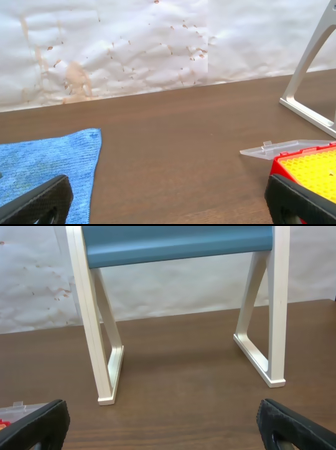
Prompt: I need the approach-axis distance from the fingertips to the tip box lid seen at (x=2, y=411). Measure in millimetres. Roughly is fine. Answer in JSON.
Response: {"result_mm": 165}

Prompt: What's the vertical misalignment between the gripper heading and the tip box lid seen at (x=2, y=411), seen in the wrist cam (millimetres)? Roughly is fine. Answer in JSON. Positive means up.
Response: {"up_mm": -197}

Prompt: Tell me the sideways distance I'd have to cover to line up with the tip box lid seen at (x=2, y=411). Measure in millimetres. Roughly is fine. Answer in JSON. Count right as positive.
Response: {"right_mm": -276}

